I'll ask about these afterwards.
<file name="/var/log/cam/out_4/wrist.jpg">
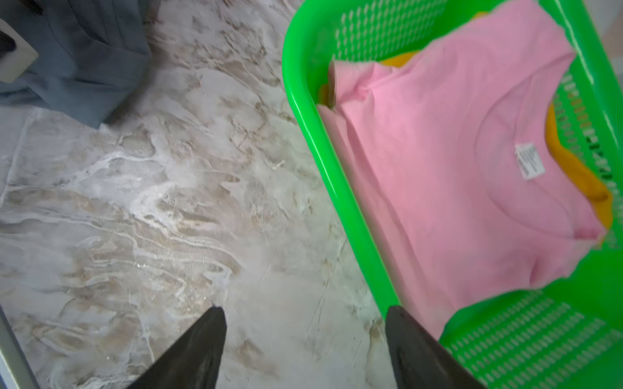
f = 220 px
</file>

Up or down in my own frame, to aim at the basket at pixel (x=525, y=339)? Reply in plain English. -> It's down.
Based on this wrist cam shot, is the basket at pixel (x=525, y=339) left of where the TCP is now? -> no
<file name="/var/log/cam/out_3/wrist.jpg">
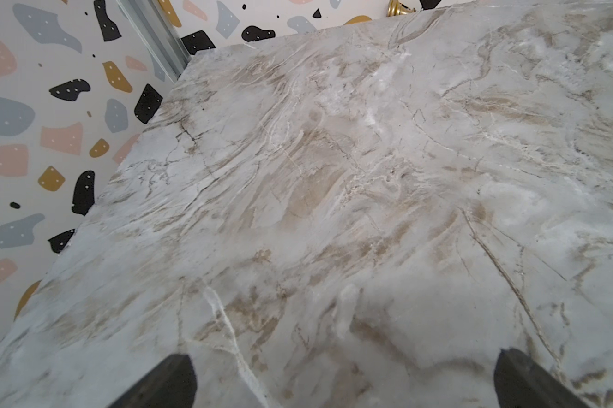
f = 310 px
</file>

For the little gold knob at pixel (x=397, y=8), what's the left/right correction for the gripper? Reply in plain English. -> Close to 6.7 cm to the right.
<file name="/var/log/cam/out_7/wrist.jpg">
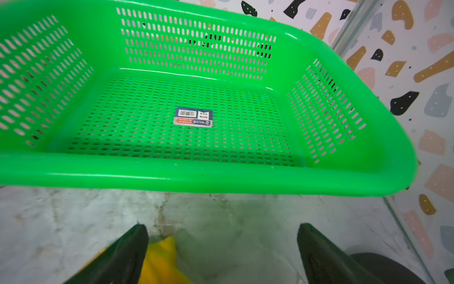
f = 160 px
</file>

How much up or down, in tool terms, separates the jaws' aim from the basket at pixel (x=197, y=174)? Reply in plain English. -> Just 3.5 cm up.
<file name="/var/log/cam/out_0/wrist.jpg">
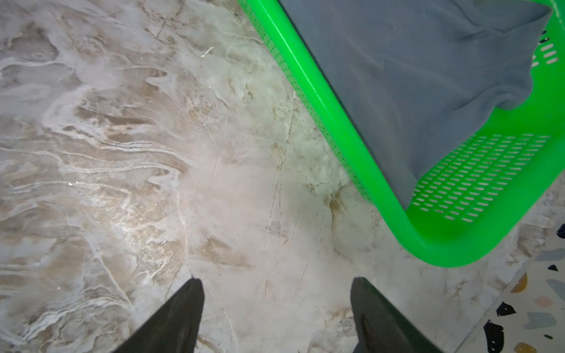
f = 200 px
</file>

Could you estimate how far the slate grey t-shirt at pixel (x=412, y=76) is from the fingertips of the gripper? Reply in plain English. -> roughly 20.9 cm
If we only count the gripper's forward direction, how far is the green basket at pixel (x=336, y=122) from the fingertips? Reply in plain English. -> 7.6 cm forward.
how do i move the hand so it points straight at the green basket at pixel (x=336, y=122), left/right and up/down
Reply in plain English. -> Needs 3.9 cm to the right and 5.7 cm up to point at the green basket at pixel (x=336, y=122).
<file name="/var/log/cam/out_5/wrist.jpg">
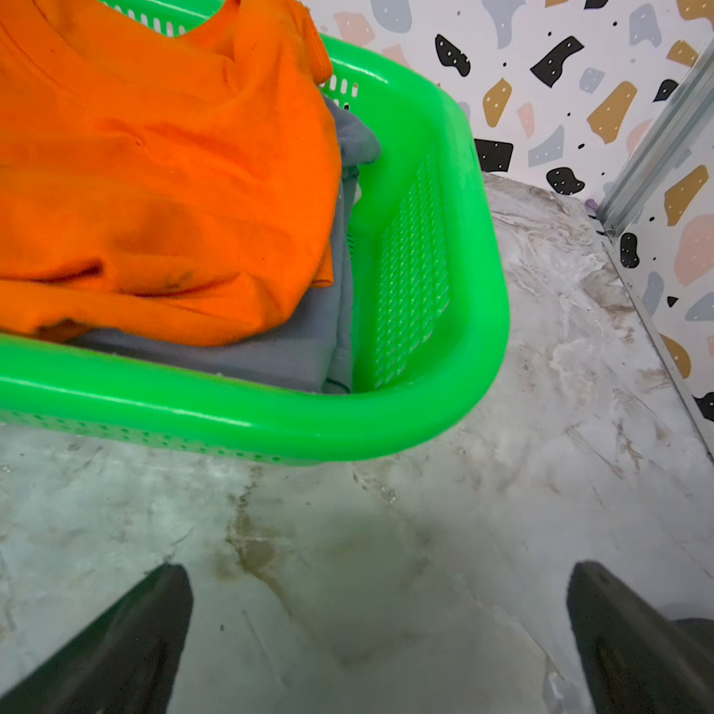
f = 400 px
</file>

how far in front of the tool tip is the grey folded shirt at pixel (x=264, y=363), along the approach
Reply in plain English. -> Around 5.9 cm forward.
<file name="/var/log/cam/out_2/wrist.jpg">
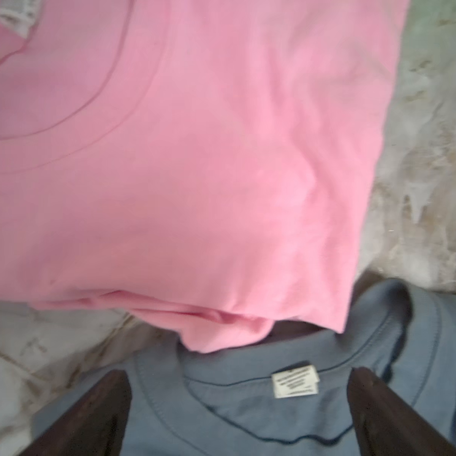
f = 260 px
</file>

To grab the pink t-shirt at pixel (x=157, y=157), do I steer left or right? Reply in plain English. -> Easy: left.
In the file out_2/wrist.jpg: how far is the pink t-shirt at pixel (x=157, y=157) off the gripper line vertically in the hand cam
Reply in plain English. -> A correction of 5.9 cm up.
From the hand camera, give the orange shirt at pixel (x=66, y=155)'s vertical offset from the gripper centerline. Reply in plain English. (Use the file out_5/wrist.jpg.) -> Jog 8.3 cm up.
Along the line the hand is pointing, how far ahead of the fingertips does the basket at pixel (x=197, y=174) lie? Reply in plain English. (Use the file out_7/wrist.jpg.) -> Approximately 0.6 cm.
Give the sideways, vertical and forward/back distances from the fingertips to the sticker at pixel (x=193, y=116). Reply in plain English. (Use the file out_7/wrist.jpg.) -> 4.7 cm to the left, 1.3 cm up and 16.3 cm forward to reach the sticker at pixel (x=193, y=116).
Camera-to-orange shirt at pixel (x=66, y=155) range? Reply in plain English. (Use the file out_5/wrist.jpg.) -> 16.5 cm or so.
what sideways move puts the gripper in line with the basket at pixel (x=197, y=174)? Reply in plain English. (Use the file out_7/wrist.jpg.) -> My estimate is 1.5 cm to the left.
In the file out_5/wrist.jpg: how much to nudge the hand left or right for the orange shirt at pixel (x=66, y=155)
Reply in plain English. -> Maybe 13.2 cm to the left.
